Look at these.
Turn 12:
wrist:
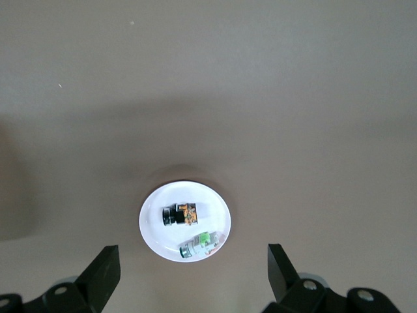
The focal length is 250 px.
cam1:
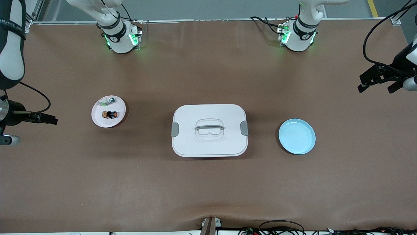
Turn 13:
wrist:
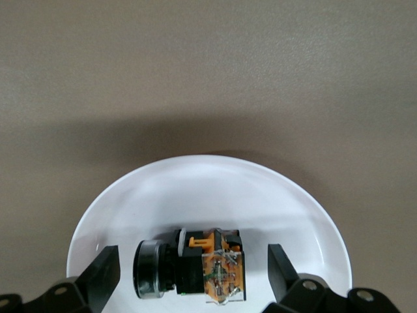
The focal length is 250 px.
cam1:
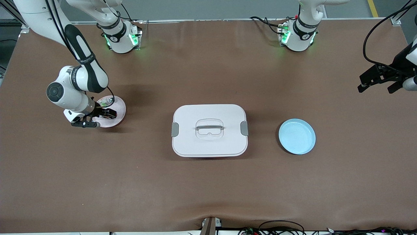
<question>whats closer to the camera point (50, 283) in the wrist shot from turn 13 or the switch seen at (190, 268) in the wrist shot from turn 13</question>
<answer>The switch seen at (190, 268) in the wrist shot from turn 13 is closer.</answer>
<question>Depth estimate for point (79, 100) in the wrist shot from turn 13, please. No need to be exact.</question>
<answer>Its depth is about 160 mm.</answer>
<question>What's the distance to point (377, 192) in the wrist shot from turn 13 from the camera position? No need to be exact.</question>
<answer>Around 164 mm.</answer>
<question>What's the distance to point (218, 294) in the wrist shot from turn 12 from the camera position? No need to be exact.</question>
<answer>Its depth is about 582 mm.</answer>
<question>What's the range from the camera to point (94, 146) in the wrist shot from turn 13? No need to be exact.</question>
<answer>I'd say 167 mm.</answer>
